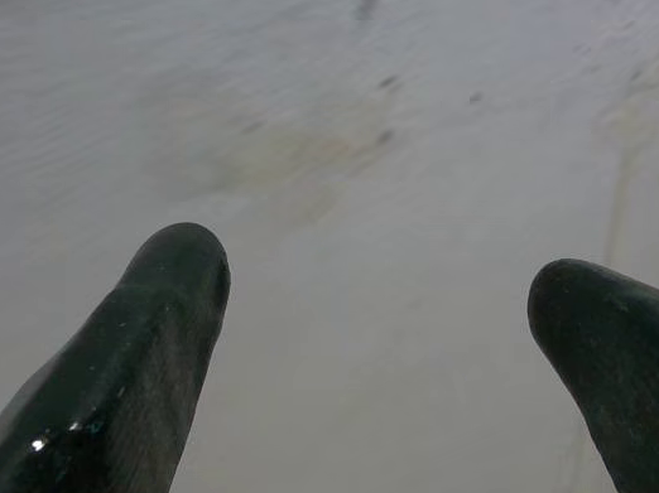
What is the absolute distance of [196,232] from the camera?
9.8 cm

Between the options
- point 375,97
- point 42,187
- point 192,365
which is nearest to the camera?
point 192,365

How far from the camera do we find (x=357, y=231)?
0.913 feet

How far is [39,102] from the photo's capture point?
0.19 meters

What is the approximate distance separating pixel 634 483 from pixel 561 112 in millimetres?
271

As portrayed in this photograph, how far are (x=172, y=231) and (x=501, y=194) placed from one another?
0.25 metres

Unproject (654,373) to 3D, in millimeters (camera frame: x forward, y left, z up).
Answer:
(67, -44, -17)

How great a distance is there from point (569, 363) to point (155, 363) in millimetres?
70

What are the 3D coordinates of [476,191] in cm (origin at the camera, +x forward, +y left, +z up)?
(30.0, -8.7, 3.3)

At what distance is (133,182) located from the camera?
0.22 meters

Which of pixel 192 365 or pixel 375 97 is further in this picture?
pixel 375 97

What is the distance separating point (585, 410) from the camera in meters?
0.09

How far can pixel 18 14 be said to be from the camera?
6.94 inches

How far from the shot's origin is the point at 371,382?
1.104ft

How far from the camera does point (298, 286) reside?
278 millimetres

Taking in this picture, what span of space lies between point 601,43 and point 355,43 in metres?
0.16

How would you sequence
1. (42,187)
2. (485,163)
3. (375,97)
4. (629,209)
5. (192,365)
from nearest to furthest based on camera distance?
(192,365) → (42,187) → (375,97) → (485,163) → (629,209)

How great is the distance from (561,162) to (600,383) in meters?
0.27

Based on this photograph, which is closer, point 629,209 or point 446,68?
point 446,68

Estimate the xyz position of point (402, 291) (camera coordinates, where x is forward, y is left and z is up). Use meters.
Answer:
(0.312, -0.044, -0.027)

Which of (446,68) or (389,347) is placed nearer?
(446,68)

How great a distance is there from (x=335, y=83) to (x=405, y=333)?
16.8cm

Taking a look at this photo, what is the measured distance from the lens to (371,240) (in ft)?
0.93
